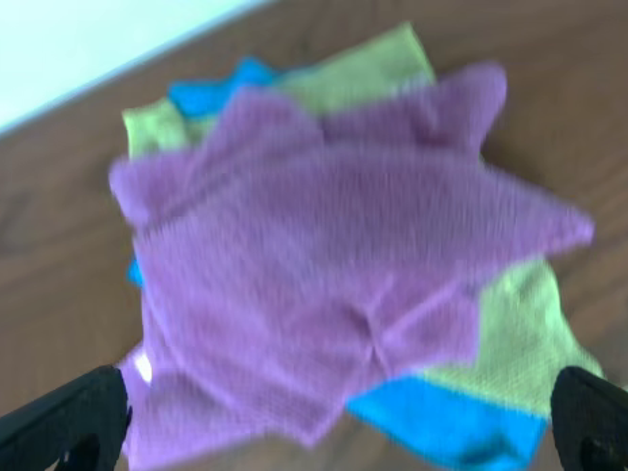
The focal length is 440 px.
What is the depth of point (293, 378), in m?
0.259
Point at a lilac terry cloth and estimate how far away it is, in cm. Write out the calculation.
Pixel: (332, 228)
Edges: (146, 287), (589, 219)
Span in the image = √((589 - 146)² + (287 - 219)²) = 448 px
Physical span ≈ 25.6 cm
Depth = focal length · physical span / span in the image = 440 · 25.6 / 448 = 25.1 cm
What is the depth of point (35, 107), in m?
0.357
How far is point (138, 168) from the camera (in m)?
0.284
